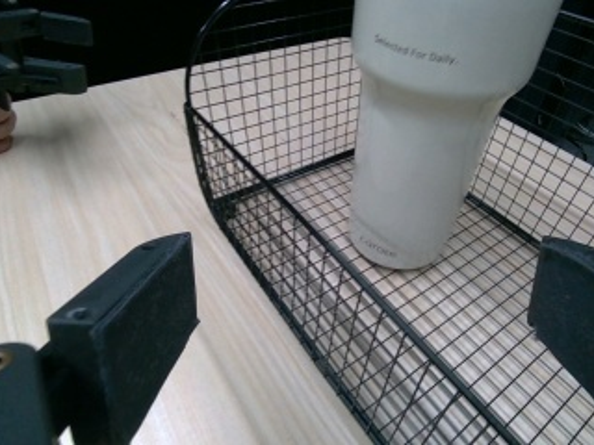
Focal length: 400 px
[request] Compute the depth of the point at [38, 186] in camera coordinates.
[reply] About 374 mm.
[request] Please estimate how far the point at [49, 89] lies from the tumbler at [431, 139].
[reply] Around 308 mm.
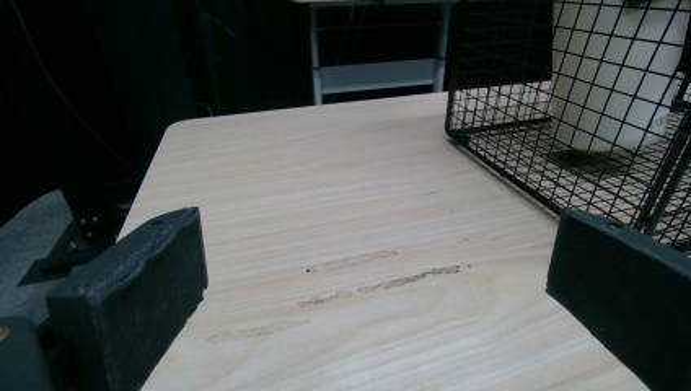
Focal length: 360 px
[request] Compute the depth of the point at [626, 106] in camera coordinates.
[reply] About 287 mm.
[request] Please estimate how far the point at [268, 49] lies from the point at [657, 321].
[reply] Around 2120 mm.
